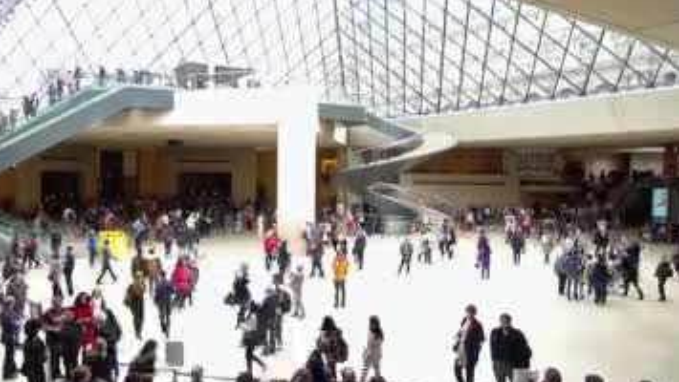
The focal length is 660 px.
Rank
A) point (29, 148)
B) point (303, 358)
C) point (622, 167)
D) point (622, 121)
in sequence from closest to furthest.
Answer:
1. point (303, 358)
2. point (29, 148)
3. point (622, 121)
4. point (622, 167)

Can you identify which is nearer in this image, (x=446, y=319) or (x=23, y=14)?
(x=446, y=319)

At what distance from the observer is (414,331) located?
11774 millimetres

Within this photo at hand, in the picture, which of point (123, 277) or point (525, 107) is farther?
point (525, 107)

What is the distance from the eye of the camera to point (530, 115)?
30789 millimetres

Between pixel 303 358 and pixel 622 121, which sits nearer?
pixel 303 358

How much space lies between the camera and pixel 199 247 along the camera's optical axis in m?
23.3

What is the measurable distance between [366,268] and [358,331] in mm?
7418

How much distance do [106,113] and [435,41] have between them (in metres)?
19.4

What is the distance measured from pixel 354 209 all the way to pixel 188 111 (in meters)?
10.8

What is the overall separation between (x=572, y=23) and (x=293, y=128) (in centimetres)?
1316

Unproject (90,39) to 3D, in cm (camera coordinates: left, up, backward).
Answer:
(1605, 982, -4114)

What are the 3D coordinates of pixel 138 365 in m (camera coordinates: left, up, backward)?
(2.07, -1.81, -6.59)

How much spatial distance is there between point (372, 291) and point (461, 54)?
22.5m

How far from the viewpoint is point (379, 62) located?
1608 inches

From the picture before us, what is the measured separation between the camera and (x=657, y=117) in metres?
25.2

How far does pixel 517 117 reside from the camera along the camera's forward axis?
3155cm

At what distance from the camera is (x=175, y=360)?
7.89 m

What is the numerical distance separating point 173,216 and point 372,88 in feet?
74.4

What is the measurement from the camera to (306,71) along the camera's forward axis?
147ft

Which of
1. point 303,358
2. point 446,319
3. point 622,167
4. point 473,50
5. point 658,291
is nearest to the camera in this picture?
point 303,358

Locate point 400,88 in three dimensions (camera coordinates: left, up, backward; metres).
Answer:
(-3.67, 6.27, -40.95)

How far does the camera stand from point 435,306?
45.8 feet
